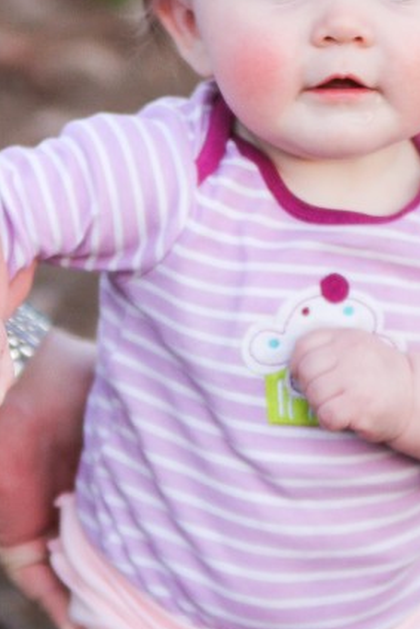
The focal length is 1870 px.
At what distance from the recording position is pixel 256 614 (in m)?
1.44

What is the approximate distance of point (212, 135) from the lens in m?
1.46

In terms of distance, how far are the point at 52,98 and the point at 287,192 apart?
2961mm

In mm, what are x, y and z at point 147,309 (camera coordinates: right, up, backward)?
(-48, 4, -1450)

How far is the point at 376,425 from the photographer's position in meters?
1.31

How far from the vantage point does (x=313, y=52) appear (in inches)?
52.5

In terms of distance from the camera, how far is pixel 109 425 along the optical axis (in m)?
1.51

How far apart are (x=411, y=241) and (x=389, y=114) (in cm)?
12

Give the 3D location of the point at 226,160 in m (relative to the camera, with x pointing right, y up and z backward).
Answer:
(0.01, 0.12, -1.45)

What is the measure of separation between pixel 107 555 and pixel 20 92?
2.94 metres

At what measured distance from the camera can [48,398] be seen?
1.67 meters

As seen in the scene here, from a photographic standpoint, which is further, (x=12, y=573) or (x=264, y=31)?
(x=12, y=573)

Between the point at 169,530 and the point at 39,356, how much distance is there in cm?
29

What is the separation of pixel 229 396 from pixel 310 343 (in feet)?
0.40

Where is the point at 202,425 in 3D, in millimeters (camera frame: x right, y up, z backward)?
(-5, -84, -1432)

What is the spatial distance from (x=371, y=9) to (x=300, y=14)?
0.17ft

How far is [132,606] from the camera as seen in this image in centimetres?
149

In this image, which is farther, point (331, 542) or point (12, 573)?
point (12, 573)

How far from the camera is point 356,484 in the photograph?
1.43m

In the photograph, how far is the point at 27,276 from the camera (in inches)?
58.1
